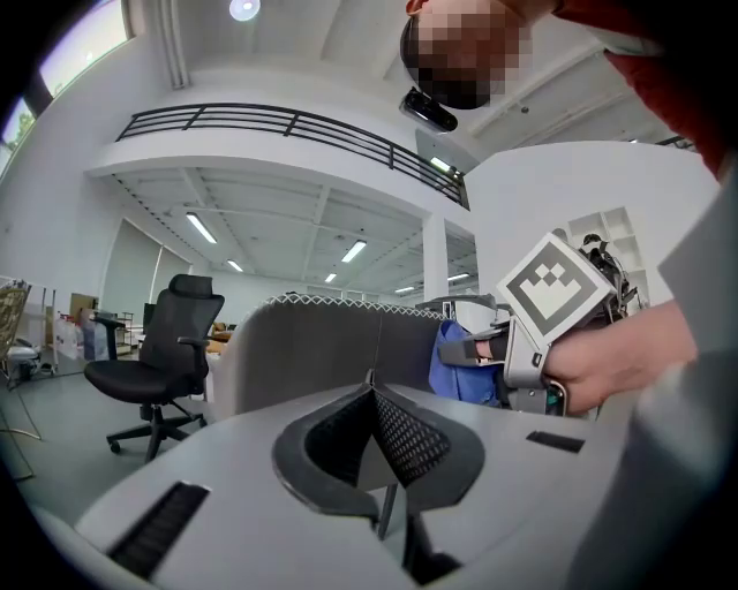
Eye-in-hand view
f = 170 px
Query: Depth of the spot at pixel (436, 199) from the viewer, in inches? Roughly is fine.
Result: 90 in
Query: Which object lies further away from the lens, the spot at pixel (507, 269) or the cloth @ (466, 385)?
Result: the spot at pixel (507, 269)
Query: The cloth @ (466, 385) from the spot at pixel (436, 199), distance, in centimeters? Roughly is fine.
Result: 275 cm
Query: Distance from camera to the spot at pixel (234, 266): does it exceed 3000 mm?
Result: yes
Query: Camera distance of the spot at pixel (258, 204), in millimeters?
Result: 2389 mm
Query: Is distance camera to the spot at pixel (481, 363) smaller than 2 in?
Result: no
